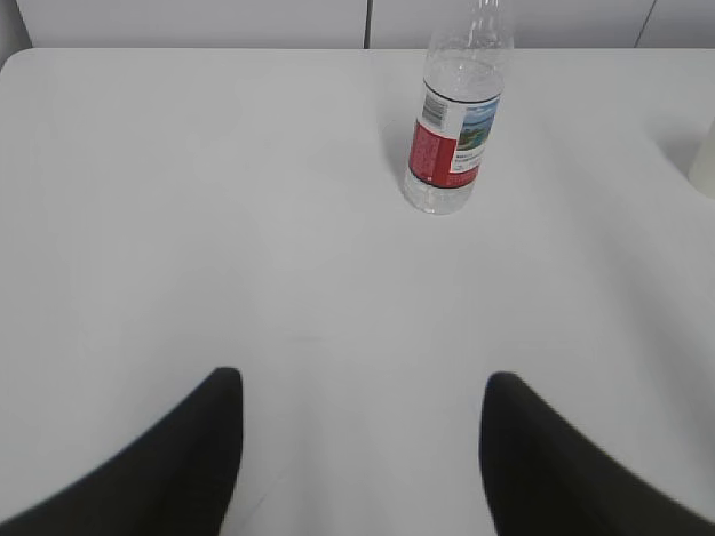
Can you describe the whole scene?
A clear bottle with a red, white and blue-green label stands near the far edge of a plain white table. Two dark gripper fingers reach in from the bottom of the view, and a pale object is only partly visible at the right edge. Most of the tabletop is empty.
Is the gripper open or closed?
The gripper is open, with a wide gap between its two fingers.
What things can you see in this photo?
There is a clear plastic bottle with a label, a pale object cut off at the right edge, a white tabletop and two dark gripper fingers.
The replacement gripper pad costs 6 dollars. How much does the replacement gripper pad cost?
The replacement gripper pad costs 6 dollars.
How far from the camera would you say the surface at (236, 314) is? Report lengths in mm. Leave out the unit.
408
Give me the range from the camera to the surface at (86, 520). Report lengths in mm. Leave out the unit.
67
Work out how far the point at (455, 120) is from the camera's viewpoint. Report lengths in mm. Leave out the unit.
412
